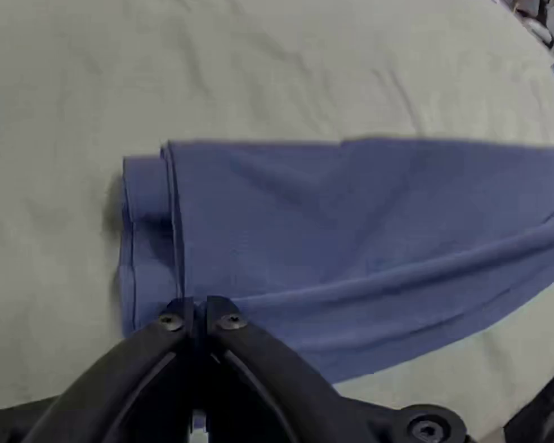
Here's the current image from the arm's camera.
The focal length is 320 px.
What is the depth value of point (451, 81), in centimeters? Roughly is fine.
About 31 cm.
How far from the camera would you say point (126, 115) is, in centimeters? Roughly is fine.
About 16 cm.
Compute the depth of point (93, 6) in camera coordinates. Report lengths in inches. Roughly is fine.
Somewhere near 8 in.
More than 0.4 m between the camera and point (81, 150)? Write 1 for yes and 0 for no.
0
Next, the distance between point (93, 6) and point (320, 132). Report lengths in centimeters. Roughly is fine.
Just about 22 cm.
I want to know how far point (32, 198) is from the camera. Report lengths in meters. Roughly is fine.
Estimated at 0.13 m.
